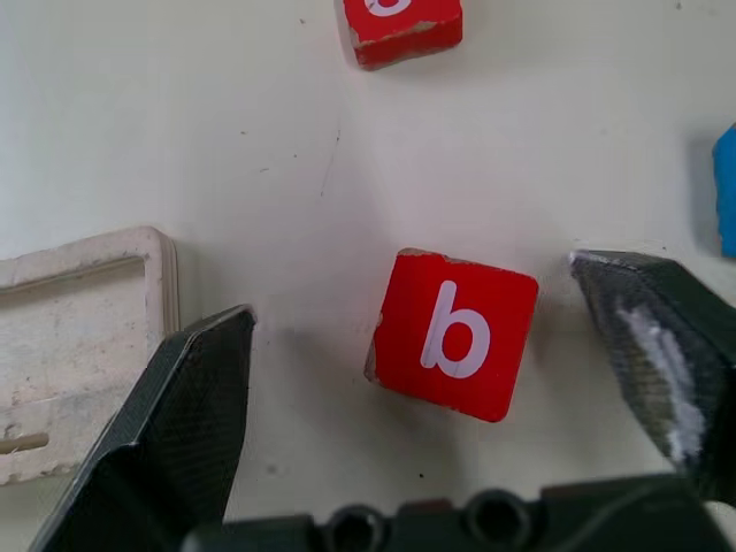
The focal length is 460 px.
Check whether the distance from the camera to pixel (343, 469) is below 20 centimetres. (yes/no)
yes
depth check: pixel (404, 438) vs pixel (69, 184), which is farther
pixel (69, 184)
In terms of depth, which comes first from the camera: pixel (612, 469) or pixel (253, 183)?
pixel (612, 469)
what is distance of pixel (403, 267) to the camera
about 10.2 centimetres
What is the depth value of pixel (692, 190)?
about 10.7 centimetres
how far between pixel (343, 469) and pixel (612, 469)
about 5.8 centimetres
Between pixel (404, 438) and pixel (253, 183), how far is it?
about 7.6 centimetres
